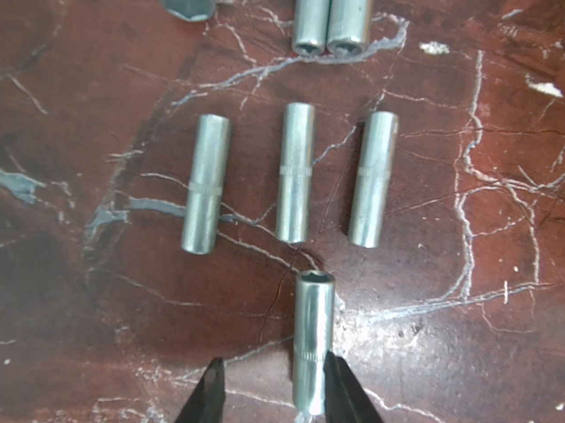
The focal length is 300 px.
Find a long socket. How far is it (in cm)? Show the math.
Position in the image: (212, 132)
Endpoints: (196, 253), (215, 115)
Span in pixels = sqrt((215 - 196)^2 + (253 - 115)^2) = 139 px
True span: about 4.5 cm
Distance = focal length * true span / span in pixels = 300 * 4.5 / 139 = 9.7 cm
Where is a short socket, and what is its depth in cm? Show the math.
Position in the image: (314, 283)
Endpoints: (294, 342), (332, 343)
Span in pixels = sqrt((332 - 294)^2 + (343 - 342)^2) = 38 px
True span: about 1.4 cm
Distance = focal length * true span / span in pixels = 300 * 1.4 / 38 = 11.1 cm
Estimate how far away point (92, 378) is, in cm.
11.8
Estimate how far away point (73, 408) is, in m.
0.119
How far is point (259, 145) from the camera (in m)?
0.114
